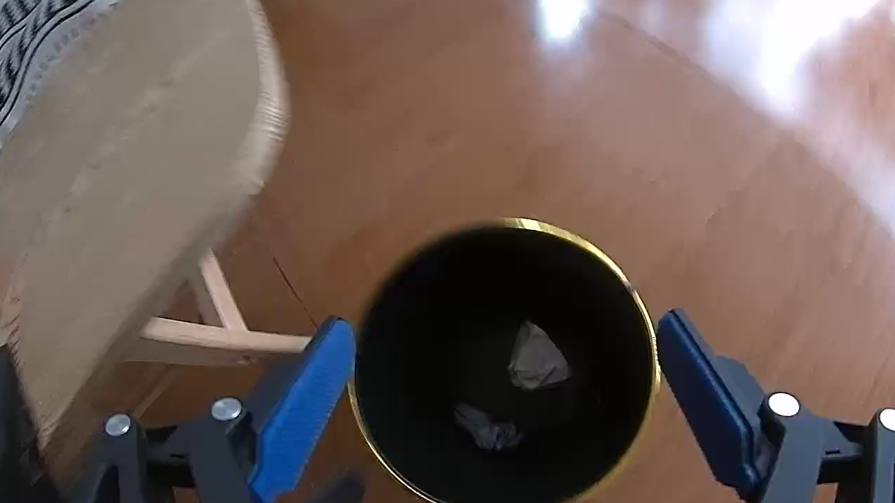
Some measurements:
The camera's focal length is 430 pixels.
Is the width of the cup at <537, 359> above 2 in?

yes

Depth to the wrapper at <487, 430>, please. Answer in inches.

approx. 18.4 in

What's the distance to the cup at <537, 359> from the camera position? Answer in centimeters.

approx. 50.2 cm

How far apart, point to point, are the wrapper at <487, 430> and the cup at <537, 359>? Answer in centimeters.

approx. 10.9 cm

